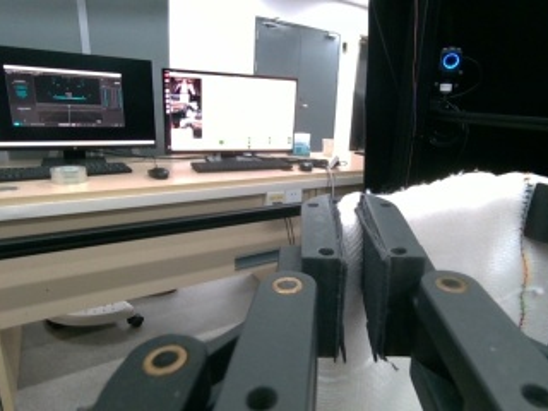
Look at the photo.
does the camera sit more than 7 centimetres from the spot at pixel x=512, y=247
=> Yes.
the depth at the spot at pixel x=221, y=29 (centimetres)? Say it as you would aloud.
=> Four hundred thirty-nine centimetres.
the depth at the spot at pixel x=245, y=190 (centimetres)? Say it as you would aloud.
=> One hundred forty-five centimetres.
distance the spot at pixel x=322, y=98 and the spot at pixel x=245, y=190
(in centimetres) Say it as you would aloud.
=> Four hundred thirteen centimetres.
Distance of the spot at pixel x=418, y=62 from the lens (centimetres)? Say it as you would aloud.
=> One hundred twenty-seven centimetres.
